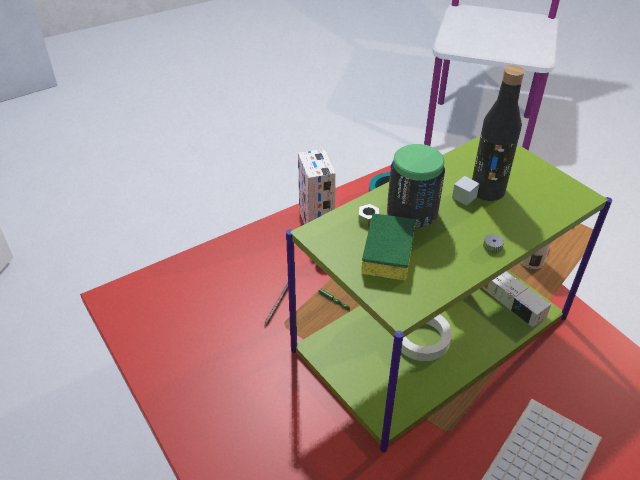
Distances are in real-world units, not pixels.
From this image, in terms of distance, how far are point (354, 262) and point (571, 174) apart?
1.93 m

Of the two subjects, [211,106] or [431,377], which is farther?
[211,106]

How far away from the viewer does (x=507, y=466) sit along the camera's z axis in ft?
3.71

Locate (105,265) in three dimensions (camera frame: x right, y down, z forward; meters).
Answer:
(-0.732, 0.087, 2.337)

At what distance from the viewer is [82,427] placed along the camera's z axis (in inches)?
74.30

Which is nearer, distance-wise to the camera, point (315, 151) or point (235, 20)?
point (315, 151)

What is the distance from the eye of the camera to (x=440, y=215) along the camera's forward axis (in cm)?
113.5

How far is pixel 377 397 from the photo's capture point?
122.5 cm

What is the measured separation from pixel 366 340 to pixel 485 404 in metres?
0.25

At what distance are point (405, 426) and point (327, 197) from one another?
1.741 feet

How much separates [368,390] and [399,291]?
29.9cm

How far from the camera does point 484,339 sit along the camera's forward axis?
1.32 metres

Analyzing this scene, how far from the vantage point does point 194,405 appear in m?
1.23

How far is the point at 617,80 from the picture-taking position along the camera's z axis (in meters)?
3.23

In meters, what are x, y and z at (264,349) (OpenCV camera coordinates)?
(-0.107, 0.212, 1.323)

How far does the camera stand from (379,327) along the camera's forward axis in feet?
4.40
